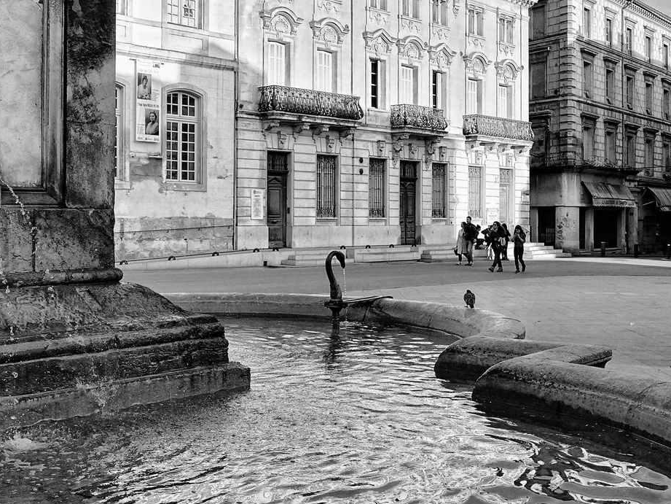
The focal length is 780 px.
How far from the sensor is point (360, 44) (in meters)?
33.6

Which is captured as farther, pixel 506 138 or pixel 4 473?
pixel 506 138

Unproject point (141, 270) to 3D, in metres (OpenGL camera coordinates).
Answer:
(-5.46, -0.53, -21.83)

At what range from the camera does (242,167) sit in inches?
1143

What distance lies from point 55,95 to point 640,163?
51313mm

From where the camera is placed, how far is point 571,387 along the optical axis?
14.5 feet

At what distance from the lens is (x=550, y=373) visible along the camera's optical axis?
459 centimetres

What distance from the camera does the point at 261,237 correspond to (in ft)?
97.1

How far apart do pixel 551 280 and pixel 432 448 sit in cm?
1551

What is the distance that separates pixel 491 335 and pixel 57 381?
142 inches

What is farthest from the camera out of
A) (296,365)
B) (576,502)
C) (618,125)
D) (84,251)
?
(618,125)

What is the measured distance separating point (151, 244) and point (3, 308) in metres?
22.1

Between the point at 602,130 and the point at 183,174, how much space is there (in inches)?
1163

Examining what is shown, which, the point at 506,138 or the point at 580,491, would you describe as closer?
the point at 580,491

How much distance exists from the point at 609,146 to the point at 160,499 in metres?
49.3

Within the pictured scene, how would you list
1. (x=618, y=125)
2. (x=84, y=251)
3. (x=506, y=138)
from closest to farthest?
(x=84, y=251), (x=506, y=138), (x=618, y=125)

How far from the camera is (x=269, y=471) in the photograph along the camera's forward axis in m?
3.45

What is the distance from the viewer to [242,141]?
2908 cm

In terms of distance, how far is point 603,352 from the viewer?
5.37m

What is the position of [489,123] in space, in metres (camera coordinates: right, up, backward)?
(7.66, 6.44, -39.48)

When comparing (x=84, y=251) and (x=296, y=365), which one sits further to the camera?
(x=296, y=365)

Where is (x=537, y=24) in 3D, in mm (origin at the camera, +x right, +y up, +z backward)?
(11708, 13256, -45809)

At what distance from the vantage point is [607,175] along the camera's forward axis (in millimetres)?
47676
